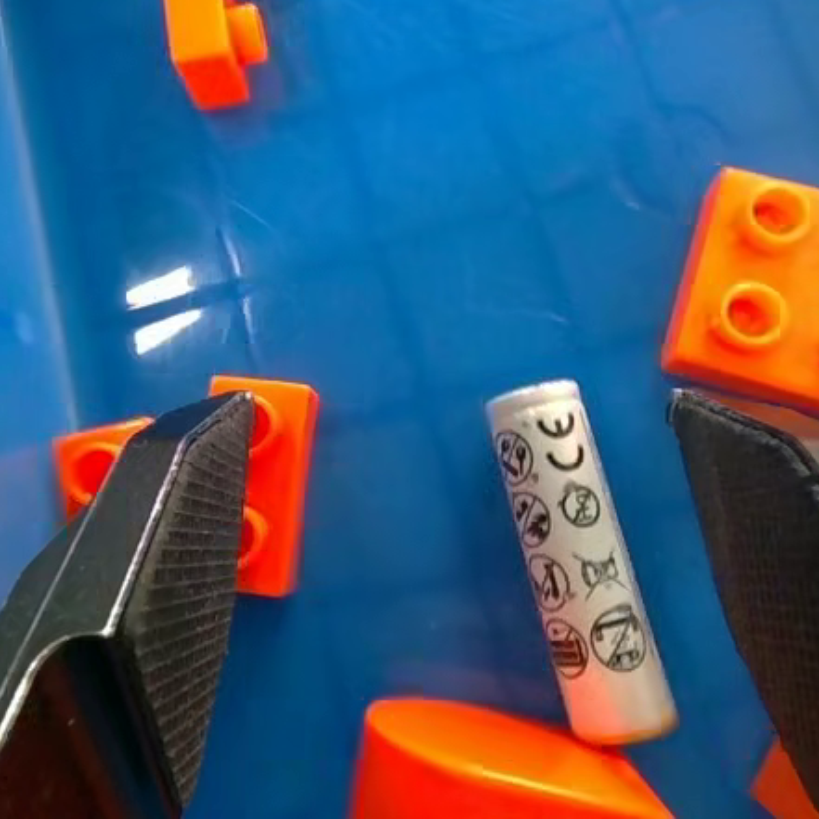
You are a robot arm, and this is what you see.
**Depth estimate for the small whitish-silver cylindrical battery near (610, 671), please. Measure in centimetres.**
About 10.1 cm

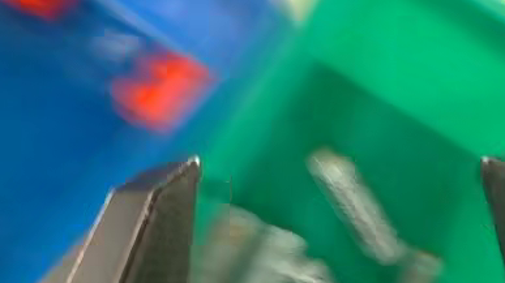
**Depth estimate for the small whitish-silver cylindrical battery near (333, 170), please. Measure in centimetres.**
About 23.0 cm

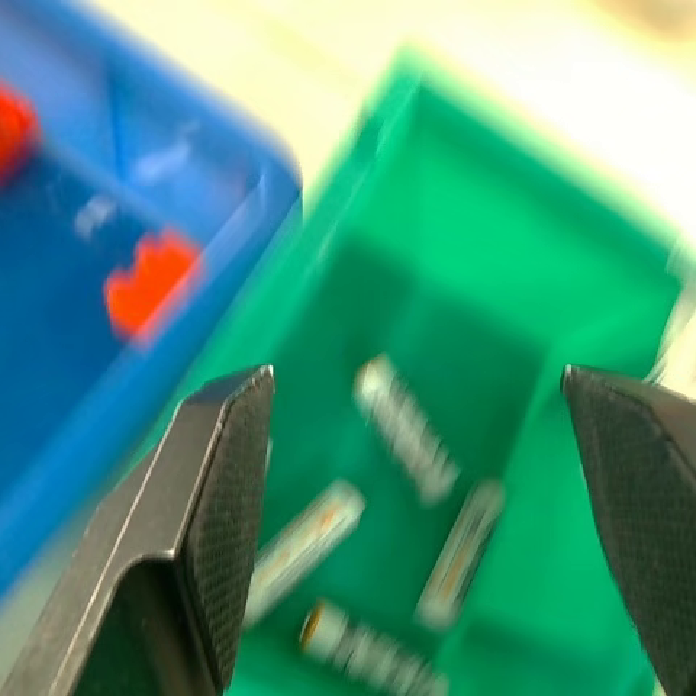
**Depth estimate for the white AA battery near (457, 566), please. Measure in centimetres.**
About 20.0 cm

